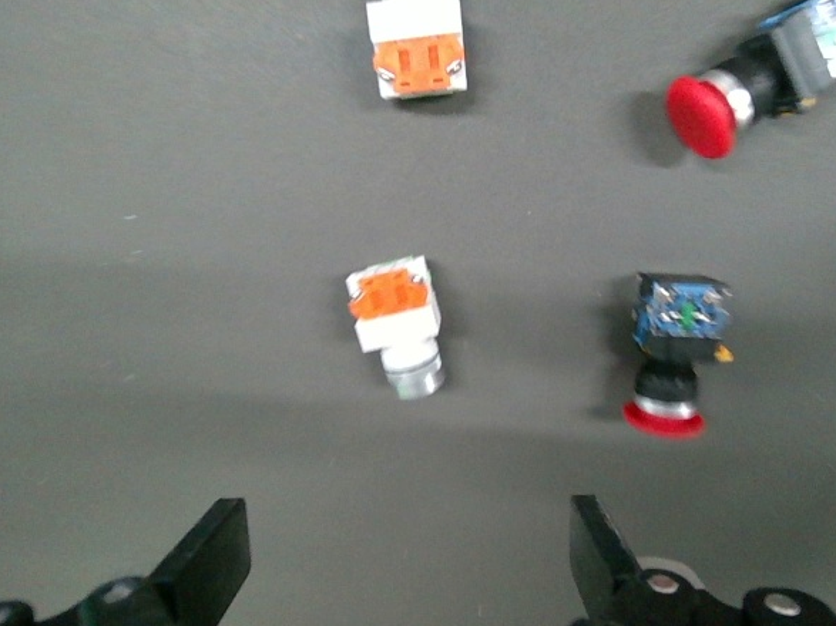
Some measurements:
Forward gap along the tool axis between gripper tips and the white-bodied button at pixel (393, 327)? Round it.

9 centimetres

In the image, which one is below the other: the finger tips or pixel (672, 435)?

the finger tips

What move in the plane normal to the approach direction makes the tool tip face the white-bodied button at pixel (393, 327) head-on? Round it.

1 centimetre to the left, then 5 centimetres up

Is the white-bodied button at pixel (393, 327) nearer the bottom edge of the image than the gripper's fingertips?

no

